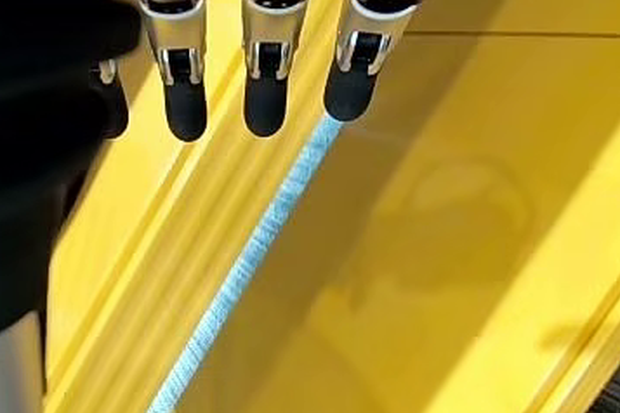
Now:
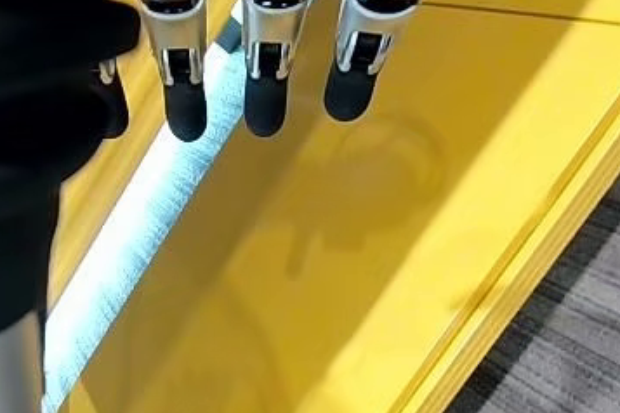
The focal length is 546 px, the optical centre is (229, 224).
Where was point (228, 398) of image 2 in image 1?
out of view
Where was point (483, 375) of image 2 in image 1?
[601, 409]
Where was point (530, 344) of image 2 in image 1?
out of view
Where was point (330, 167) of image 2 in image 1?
[420, 197]
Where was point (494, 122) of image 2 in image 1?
[595, 145]
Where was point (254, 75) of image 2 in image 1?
on the gripper
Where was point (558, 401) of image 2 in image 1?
out of view
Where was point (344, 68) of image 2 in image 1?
on the gripper
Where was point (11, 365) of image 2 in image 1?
on the gripper
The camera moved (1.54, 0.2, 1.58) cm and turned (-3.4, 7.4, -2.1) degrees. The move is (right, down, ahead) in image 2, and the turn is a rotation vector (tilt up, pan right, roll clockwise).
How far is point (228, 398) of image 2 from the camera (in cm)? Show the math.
Same point in image 1: out of view, so can't triangulate
Depth by eye ≈ 43.2 cm
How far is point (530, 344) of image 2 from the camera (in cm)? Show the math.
Same point in image 1: out of view, so can't triangulate
Depth by eye ≈ 41.9 cm
